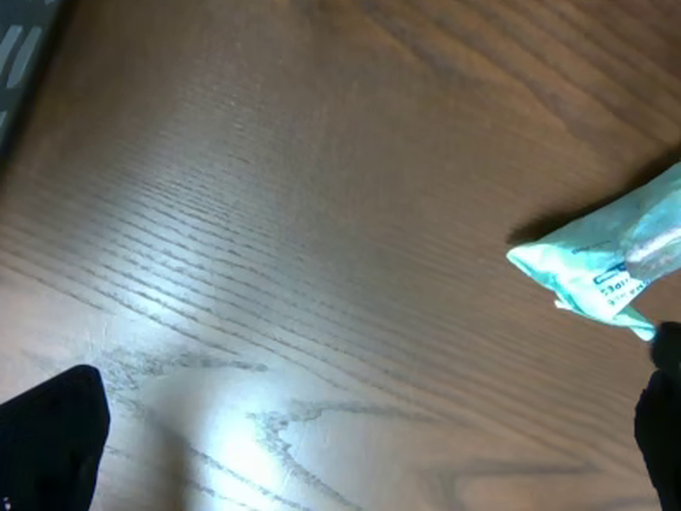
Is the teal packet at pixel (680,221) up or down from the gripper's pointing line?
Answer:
Down.
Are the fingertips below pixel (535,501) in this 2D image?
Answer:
No.
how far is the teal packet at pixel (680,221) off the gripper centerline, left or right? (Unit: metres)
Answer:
0.158 m to the right.
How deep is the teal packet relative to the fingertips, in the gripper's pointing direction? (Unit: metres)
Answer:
0.179 m.
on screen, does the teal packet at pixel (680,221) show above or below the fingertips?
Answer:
Above.
